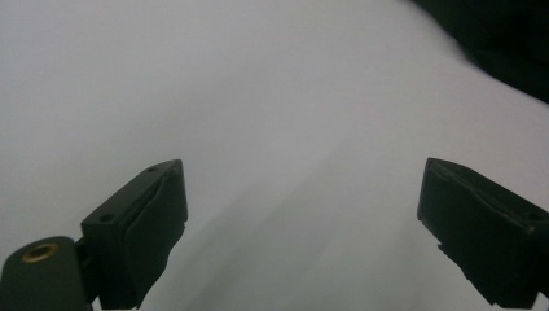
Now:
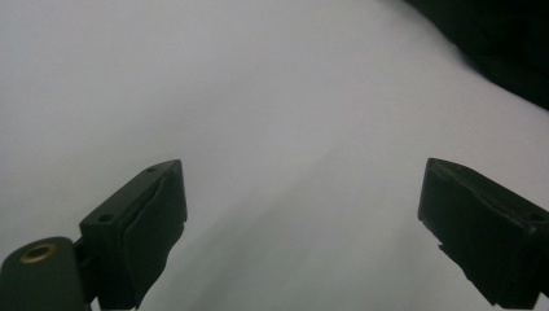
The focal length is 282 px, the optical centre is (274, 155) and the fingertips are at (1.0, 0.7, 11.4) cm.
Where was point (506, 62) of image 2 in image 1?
[508, 57]
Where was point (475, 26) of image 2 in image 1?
[475, 19]
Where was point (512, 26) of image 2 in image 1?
[513, 18]
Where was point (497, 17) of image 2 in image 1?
[498, 9]
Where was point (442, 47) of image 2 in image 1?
[441, 41]
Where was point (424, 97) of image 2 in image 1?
[422, 95]
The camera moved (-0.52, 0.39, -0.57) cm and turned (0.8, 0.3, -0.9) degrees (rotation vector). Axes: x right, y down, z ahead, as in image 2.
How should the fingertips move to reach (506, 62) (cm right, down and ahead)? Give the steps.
In image 1: (508, 57)
Lens distortion: small
Corrected for the turn = (508, 57) rotated by (-0.8, -0.3, 0.9) degrees = (506, 65)
Disparity in y = 65 - 62 = 3 px, too small to triangulate
Depth: about 20.7 cm
Right of the camera: about 17.2 cm
Down from the camera: about -6.9 cm
Offset = (right, down, depth) - fingertips = (17.2, -6.9, 20.7) - (1.0, 0.7, 11.4) = (16.2, -7.6, 9.3) cm
Between the fingers? no
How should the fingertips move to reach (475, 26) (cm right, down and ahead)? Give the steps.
In image 1: (475, 19)
Lens distortion: small
Corrected for the turn = (475, 19) rotated by (-0.8, -0.3, 0.9) degrees = (474, 27)
Disparity in x = 474 - 475 = -1 px, too small to triangulate
Depth: about 21.2 cm
Right of the camera: about 15.3 cm
Down from the camera: about -9.8 cm
Offset = (right, down, depth) - fingertips = (15.3, -9.8, 21.2) - (1.0, 0.7, 11.4) = (14.3, -10.5, 9.8) cm
Between the fingers? no
